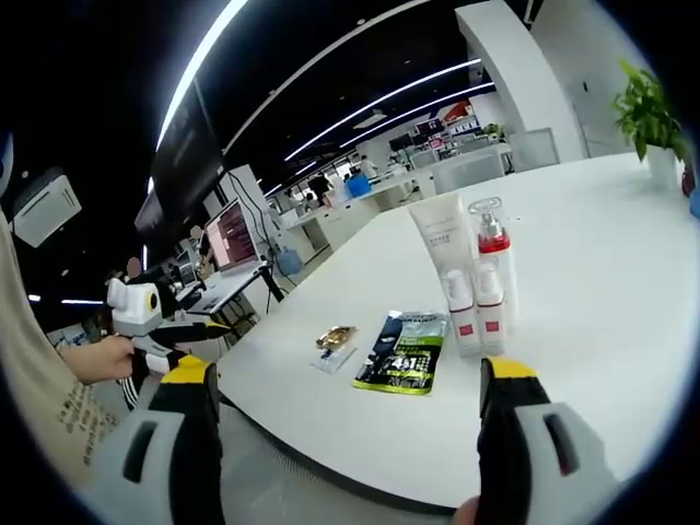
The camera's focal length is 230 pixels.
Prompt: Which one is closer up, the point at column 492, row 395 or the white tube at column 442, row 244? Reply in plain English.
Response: Depth-wise, of the point at column 492, row 395 and the white tube at column 442, row 244, the nearer is the point at column 492, row 395.

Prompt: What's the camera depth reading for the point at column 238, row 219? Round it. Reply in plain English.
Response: In this image, the depth of the point at column 238, row 219 is roughly 28 in.

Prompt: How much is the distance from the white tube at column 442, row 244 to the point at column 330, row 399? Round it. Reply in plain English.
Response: A straight line from the white tube at column 442, row 244 to the point at column 330, row 399 would be 10 in long.

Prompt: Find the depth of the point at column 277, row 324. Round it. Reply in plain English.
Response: The point at column 277, row 324 has a depth from the camera of 23 in.

